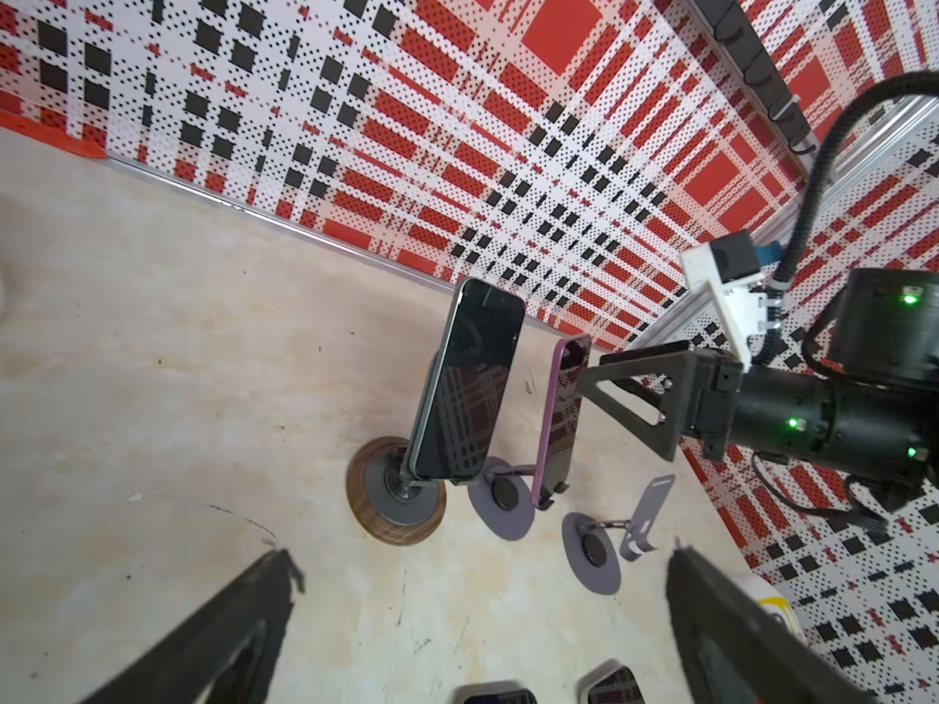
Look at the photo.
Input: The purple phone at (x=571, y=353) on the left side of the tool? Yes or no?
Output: no
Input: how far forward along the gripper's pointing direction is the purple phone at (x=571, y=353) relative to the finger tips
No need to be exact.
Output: 23 centimetres
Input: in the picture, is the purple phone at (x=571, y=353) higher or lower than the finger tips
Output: higher
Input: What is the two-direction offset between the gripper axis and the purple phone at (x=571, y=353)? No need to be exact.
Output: 8 centimetres to the right; 7 centimetres down
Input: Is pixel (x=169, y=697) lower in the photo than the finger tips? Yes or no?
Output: yes
